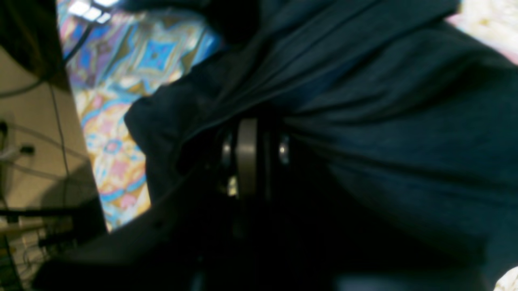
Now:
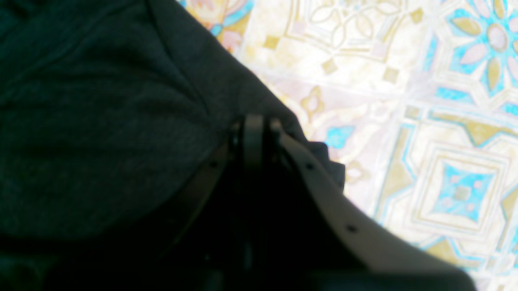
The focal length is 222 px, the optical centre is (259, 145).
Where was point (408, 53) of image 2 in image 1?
out of view
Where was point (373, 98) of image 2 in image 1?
out of view
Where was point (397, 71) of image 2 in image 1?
out of view
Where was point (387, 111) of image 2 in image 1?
out of view
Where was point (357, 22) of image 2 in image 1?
out of view
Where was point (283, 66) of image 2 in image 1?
out of view
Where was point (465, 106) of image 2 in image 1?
out of view
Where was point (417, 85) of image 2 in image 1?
out of view
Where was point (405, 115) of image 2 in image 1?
out of view
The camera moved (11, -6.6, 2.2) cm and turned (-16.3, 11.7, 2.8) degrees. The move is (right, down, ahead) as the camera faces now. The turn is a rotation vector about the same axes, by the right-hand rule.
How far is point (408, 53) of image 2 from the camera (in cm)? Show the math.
Same point in image 1: out of view, so can't triangulate
Depth: about 10.6 cm
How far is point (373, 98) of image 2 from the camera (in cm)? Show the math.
Same point in image 1: out of view, so can't triangulate
Depth: about 10.9 cm
